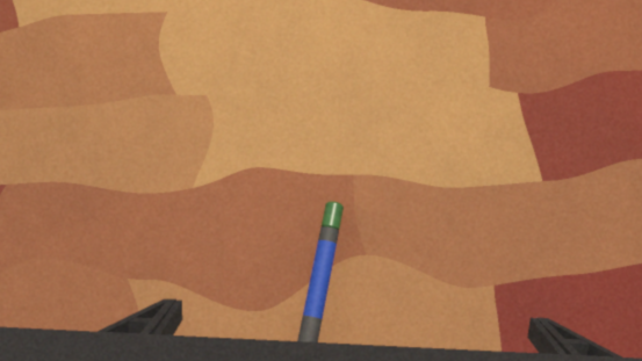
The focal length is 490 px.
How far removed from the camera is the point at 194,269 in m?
0.231

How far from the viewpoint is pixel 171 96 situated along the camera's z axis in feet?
0.853

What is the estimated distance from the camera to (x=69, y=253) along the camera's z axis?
232 mm

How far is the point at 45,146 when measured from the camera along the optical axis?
0.249 metres

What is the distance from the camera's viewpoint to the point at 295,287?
0.754 ft

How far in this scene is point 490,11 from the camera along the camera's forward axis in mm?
283

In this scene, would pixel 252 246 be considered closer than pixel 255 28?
Yes

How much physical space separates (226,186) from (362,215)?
0.226 ft

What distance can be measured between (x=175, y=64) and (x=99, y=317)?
0.133m

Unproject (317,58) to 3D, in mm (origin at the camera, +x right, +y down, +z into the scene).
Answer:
(-2, -67, 270)

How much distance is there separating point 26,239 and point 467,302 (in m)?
0.209

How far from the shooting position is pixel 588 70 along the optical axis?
27.2cm

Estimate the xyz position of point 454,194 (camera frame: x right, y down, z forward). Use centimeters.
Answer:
(6.8, 0.7, 24.7)

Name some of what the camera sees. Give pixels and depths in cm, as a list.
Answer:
- pen (321, 273): 22.3 cm

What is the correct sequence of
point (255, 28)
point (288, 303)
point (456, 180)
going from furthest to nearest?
point (255, 28) → point (456, 180) → point (288, 303)

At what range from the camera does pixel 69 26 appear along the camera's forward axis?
0.272 metres

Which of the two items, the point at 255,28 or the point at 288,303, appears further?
the point at 255,28

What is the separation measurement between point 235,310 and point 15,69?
174 mm
